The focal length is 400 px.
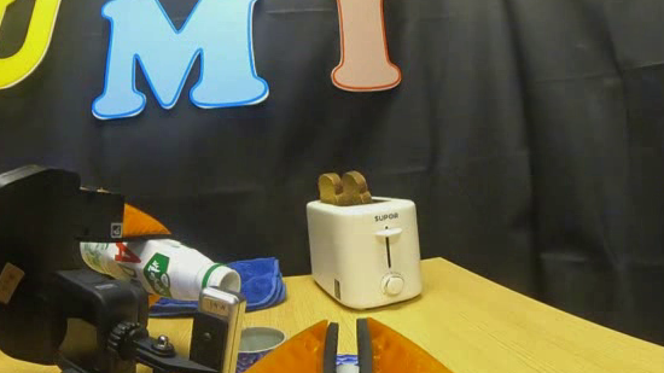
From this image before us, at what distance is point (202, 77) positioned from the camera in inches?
27.52

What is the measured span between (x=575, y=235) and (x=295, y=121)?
0.58 meters

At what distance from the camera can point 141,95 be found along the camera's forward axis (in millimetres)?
677

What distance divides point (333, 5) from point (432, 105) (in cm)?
33.4

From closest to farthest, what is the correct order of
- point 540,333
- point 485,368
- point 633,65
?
point 485,368
point 540,333
point 633,65

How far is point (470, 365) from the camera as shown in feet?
1.04

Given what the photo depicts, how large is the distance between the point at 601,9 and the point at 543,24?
14.2 centimetres

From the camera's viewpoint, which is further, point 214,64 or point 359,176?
point 214,64

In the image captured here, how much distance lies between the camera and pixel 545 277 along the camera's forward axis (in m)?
0.62

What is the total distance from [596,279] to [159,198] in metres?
0.81

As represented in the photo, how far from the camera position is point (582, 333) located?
314 millimetres

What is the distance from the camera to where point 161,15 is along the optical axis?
688 mm

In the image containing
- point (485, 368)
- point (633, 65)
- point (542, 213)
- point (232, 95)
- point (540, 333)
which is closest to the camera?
point (485, 368)

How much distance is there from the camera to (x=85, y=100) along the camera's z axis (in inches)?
25.71

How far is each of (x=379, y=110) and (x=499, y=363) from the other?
0.60m

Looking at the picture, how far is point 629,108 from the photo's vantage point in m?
0.47

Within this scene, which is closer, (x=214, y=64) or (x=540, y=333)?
(x=540, y=333)

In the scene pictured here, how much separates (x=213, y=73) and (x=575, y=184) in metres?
0.71

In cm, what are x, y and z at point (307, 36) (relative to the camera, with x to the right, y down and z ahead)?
(-5.2, -35.1, 74.3)

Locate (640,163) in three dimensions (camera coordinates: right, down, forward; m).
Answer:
(0.478, -0.028, 0.457)

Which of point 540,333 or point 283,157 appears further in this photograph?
point 283,157

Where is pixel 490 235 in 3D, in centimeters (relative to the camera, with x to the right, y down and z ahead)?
(31.6, 11.7, 71.9)

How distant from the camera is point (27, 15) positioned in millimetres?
593
